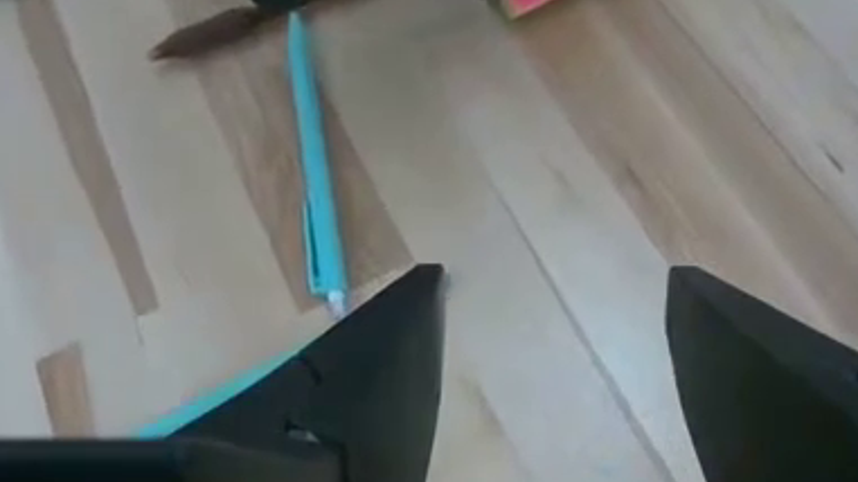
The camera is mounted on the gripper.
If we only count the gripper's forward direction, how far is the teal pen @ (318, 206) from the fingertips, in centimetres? Approximately 16.4 cm.
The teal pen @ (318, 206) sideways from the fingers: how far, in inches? Left by 3.0 in.
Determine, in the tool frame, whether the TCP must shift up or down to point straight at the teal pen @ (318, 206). Down.
